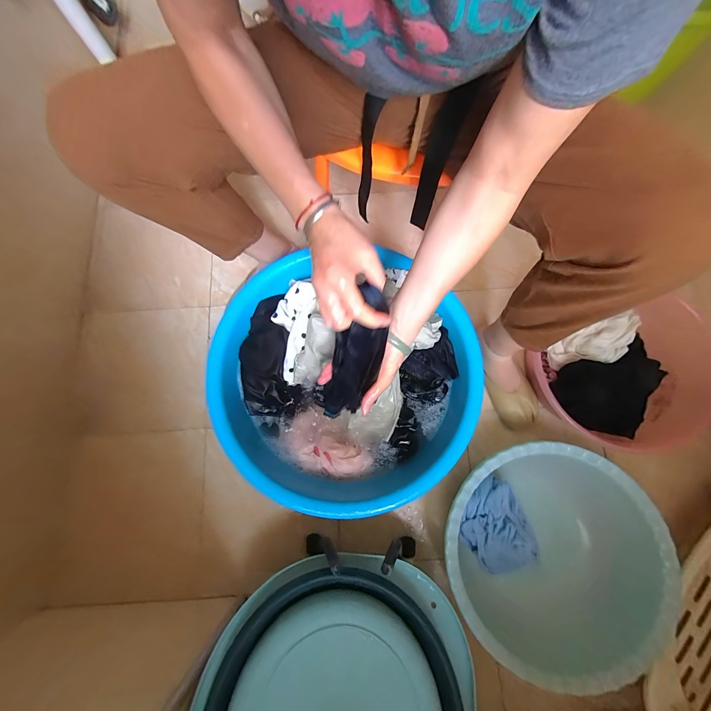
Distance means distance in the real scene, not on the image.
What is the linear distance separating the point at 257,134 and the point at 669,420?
86.4 cm

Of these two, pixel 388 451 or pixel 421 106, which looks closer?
pixel 421 106

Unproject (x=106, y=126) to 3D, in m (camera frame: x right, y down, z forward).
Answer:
(-0.272, -0.250, 0.326)

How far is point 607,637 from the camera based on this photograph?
0.499 meters

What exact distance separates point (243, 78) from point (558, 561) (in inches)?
34.70

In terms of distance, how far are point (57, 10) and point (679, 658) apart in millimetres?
1919

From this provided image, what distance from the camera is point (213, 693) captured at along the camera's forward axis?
1.253 feet

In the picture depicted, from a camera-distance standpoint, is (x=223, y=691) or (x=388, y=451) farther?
(x=388, y=451)

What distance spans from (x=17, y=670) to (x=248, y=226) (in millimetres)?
799

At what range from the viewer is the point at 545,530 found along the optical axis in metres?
0.612

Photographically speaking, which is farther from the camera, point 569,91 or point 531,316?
point 531,316

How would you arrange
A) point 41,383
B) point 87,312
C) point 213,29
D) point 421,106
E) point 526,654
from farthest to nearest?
point 87,312
point 41,383
point 526,654
point 421,106
point 213,29

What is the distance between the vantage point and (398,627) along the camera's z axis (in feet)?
1.432

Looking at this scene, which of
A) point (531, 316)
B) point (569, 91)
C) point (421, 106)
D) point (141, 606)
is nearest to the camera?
point (569, 91)

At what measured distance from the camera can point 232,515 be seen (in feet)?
2.166

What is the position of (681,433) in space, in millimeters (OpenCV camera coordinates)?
(626, 150, 574)

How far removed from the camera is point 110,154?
33.1 centimetres

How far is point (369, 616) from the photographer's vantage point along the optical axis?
0.437 meters

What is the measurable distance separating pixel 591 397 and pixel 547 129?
1.798 ft

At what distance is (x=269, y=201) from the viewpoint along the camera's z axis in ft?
2.552

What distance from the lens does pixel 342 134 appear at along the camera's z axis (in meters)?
0.463

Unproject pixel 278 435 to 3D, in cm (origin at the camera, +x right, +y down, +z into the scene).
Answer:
(-15.7, 16.2, 60.6)

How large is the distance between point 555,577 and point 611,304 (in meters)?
0.544
